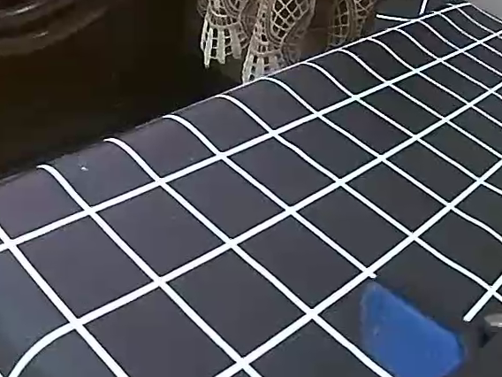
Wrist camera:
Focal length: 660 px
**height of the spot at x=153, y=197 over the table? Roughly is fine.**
0 cm

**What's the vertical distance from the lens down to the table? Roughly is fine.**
19 cm

